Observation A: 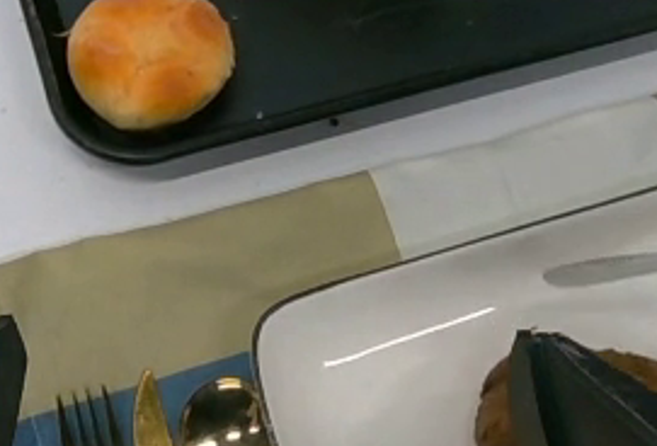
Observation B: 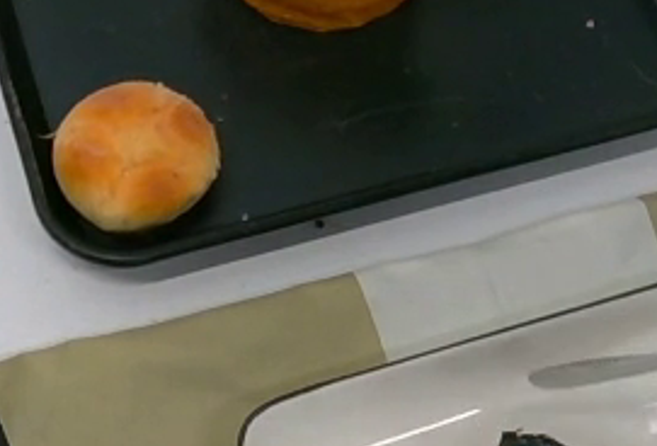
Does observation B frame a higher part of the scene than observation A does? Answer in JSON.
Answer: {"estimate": "yes"}
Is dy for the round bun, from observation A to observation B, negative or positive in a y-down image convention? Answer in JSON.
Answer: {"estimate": "positive"}
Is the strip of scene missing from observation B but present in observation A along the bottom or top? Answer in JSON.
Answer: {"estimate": "bottom"}
